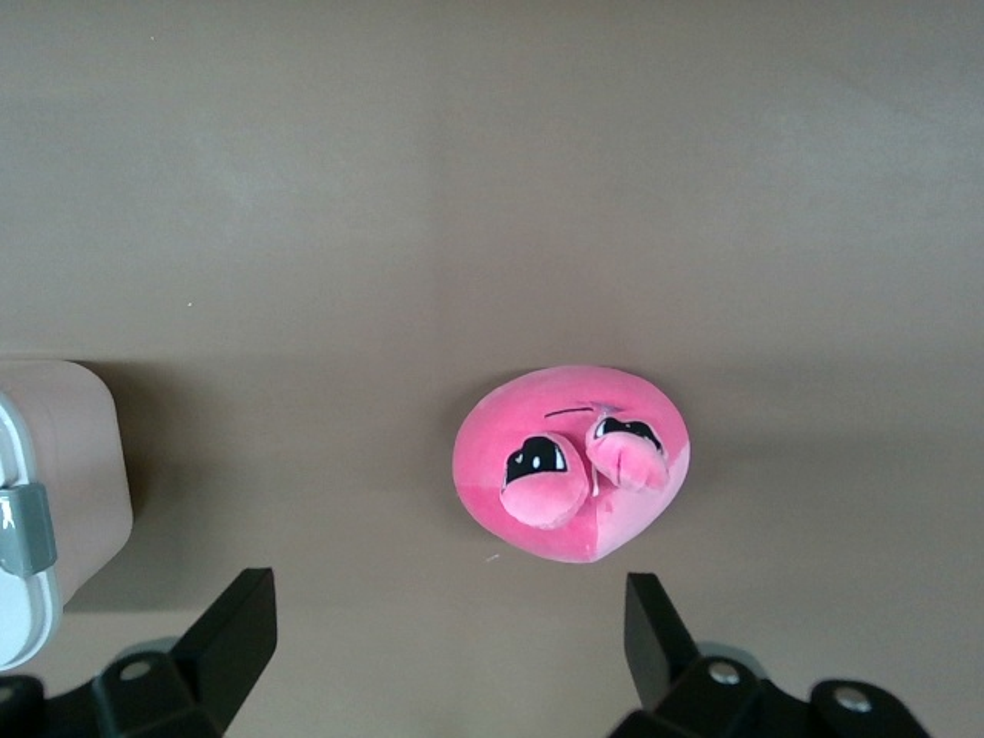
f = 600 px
1. If I add a logo on one half, which half makes it overlap the grey clip, left or right?
Options: right | left
left
2. If the lid drifted to the right in the image, would it gain clearance from the toy?
Options: no | yes
no
3. Sweeping your eyes across the image from left to right, which do you reach first, the grey clip or the toy?
Options: the grey clip | the toy
the grey clip
4. If someone crossed the lid over to the gripper's opposite side, would it move left or right as seen by the camera?
Options: left | right
right
